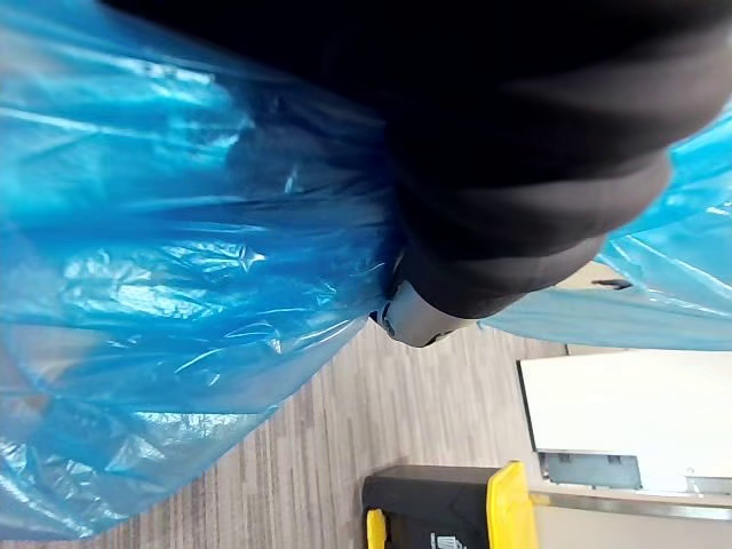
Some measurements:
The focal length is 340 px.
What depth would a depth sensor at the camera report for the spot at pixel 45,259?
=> The spot at pixel 45,259 sits about 4.0 inches away.
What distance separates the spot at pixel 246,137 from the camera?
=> Close to 3.4 inches.
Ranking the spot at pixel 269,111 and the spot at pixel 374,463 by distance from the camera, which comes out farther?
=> The spot at pixel 374,463 is more distant.
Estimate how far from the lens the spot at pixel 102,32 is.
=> The depth is 2.8 inches.
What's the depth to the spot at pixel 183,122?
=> The depth is 3.2 inches.
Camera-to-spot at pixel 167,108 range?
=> It's 3.1 inches away.
